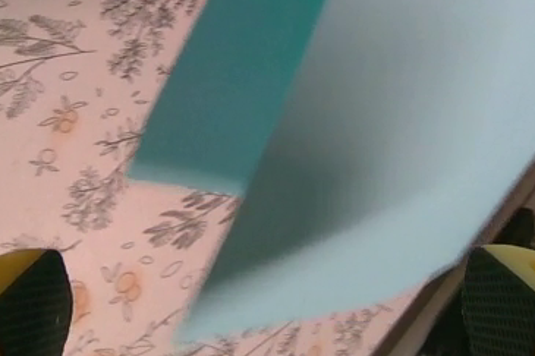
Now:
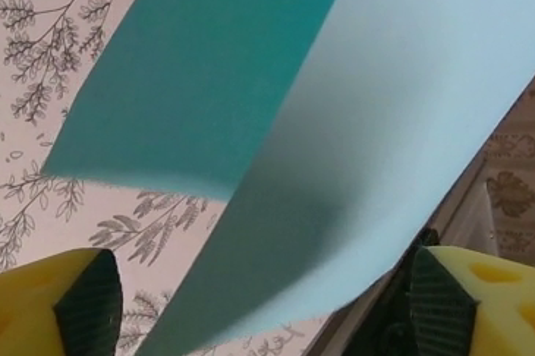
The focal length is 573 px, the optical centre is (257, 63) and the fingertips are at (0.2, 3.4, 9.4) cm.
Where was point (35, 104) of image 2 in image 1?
[131, 61]
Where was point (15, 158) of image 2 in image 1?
[111, 115]
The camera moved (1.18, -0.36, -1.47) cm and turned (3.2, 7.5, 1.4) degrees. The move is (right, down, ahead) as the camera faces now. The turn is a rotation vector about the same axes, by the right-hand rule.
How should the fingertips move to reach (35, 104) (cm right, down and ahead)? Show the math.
Same point in image 1: (131, 61)
Lens distortion: small
With the camera's turn undone = (131, 61) rotated by (-3.2, -7.5, -1.4) degrees = (50, 98)
Parallax in x = 50 - 35 = 15 px
Pixels from centre = 50 - 257 = -207 px
Depth = (focal length * move right - pixels from centre * move ahead) / parallax = (573 * 1.18 - (-207) * (-1.47)) / 15 = (676.14 - 304.29) / 15 = 371.85 / 15 = 24.8 cm
Right of the camera = (x - centre x) * depth / focal length = (35 - 257) * 24.8 / 573 = -9.6 cm
Down from the camera = (y - centre y) * depth / focal length = (104 - 63) * 24.8 / 573 = 1.8 cm
From the fingertips = (right, down, depth) - fingertips = (-9.6, 1.8, 24.8) - (0.2, 3.4, 9.4) = (-9.8, -1.6, 15.4) cm
Would closing now pinch that exact spot? no
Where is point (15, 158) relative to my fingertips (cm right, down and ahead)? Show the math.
Same point in image 1: (111, 115)
Lens distortion: small, but the shift is too small to rely on once the turn is undone
Depth: about 23.1 cm
Right of the camera = (x - centre x) * depth / focal length = (15 - 257) * 23.1 / 573 = -9.8 cm
Down from the camera = (y - centre y) * depth / focal length = (158 - 63) * 23.1 / 573 = 3.8 cm
From the fingertips = (right, down, depth) - fingertips = (-9.8, 3.8, 23.1) - (0.2, 3.4, 9.4) = (-10.0, 0.4, 13.7) cm
Would closing now pinch that exact spot? no
